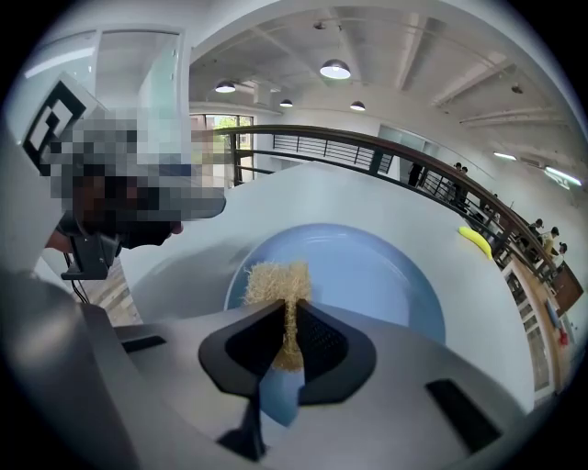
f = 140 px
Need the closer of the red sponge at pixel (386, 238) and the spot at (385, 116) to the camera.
Red sponge not found
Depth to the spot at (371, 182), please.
62.2 centimetres
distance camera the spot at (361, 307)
15.0 centimetres
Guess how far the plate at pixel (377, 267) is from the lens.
19.0 centimetres
